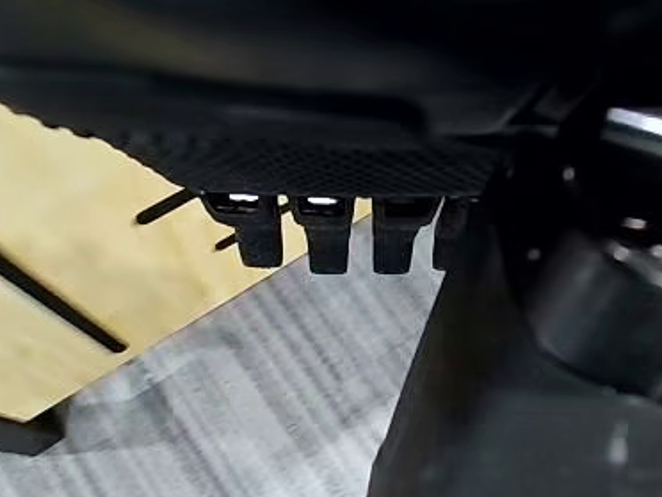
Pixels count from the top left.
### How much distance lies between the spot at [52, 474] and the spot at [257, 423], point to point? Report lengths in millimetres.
229 millimetres or so.

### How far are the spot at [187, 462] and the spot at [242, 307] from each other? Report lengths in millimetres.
That's roughly 191 millimetres.

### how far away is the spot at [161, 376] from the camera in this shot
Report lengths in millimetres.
The camera is 635 millimetres from the spot at [161, 376].

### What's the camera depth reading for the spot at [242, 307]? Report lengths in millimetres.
About 667 millimetres.

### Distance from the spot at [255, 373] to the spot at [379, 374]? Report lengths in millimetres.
It comes to 148 millimetres.

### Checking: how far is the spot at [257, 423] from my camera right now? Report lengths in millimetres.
Around 608 millimetres.

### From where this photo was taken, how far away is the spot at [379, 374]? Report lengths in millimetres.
It's 627 millimetres away.

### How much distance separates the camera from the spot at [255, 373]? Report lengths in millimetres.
632 millimetres, roughly.

